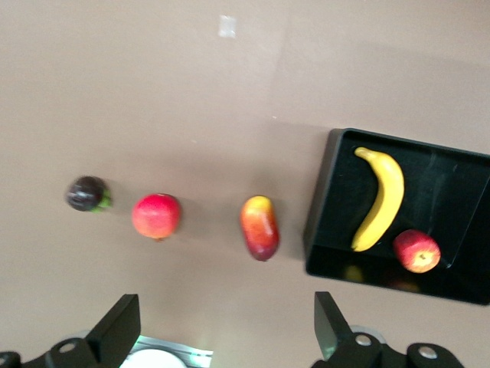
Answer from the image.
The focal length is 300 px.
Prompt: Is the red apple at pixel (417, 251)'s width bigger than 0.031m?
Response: Yes

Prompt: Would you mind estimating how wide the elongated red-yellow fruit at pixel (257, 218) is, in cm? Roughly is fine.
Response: Roughly 6cm

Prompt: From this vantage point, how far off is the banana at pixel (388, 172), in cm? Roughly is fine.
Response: Roughly 49cm

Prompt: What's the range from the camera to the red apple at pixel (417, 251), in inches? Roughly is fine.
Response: Roughly 20in

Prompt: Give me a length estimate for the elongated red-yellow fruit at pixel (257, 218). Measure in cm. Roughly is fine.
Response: Roughly 12cm

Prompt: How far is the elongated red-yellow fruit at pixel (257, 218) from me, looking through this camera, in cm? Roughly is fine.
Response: Roughly 51cm

